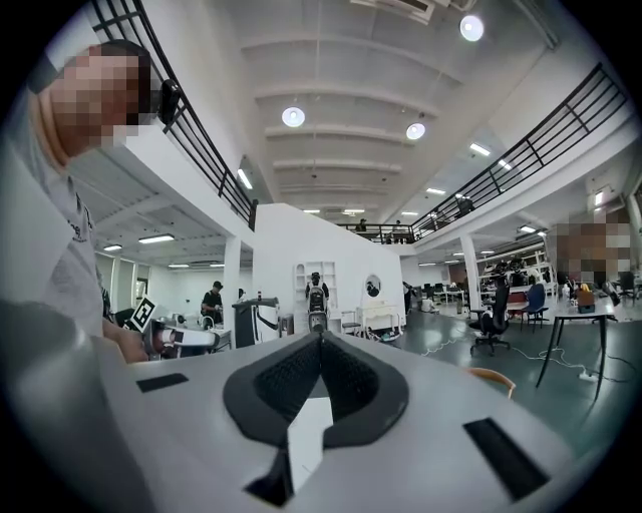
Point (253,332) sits 2.03 meters from the camera.
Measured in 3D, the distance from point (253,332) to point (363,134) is 6.05 meters.
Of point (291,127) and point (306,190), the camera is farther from point (306,190).
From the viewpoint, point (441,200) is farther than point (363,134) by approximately 2.39 meters.
